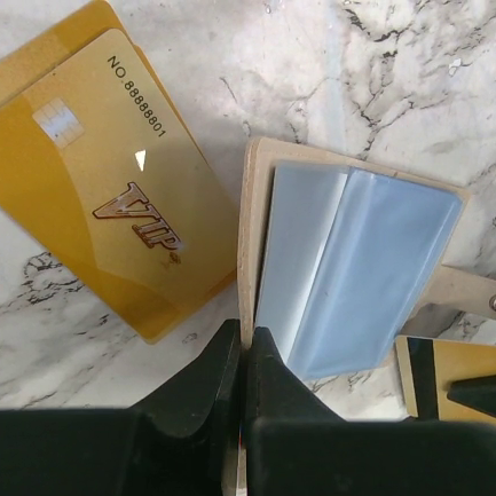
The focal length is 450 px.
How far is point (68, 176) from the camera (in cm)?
12.5
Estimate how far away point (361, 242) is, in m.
0.178
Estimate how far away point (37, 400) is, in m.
0.153
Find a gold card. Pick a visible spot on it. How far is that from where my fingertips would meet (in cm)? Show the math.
Where the fingertips would meet: pixel (243, 337), depth ≈ 14.9 cm
Gold card: pixel (91, 160), depth ≈ 12.6 cm
Ahead = object depth − fingertip depth = 12.6 − 14.9 = -2.3 cm
Right of the fingertips ≈ -4.2 cm
Down from the fingertips ≈ -5.2 cm
Distance = √(ahead² + right² + down²) = √((-2.3)² + (-4.2)² + (-5.2)²) = 7.1 cm
